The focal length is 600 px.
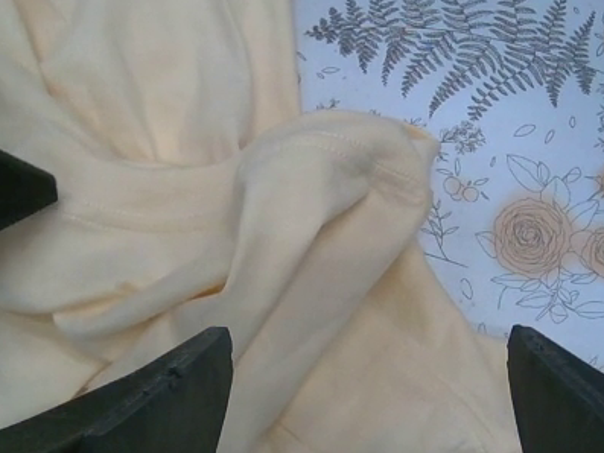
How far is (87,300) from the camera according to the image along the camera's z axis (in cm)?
26.2

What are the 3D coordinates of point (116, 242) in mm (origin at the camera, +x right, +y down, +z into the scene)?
(-80, 7, 272)

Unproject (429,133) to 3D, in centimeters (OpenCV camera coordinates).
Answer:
(6.8, -4.9, 31.3)

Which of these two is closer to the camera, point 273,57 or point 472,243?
point 472,243

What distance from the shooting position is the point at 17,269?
0.864 feet

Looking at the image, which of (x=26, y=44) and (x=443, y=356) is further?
(x=26, y=44)

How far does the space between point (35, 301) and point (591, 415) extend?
23.4 cm

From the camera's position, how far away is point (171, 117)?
12.86 inches

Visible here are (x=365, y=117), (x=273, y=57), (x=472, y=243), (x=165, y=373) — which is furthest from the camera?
(x=273, y=57)

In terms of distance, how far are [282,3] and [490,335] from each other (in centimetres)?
20.8

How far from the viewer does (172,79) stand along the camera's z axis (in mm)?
329

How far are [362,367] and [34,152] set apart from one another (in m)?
0.173

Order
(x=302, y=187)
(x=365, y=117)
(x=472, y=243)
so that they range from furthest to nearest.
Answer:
(x=472, y=243) → (x=365, y=117) → (x=302, y=187)

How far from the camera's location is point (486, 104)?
315mm

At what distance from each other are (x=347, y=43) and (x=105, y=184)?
0.149 meters

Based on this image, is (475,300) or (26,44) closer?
(475,300)

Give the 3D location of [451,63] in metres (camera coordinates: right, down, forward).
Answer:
(0.081, -0.089, 0.323)

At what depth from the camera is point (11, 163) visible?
0.755 ft

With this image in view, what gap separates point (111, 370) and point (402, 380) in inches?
4.96

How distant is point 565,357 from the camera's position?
0.113 m

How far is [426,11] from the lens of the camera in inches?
13.07

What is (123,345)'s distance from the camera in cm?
26.4

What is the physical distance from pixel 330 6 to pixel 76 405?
0.290 metres
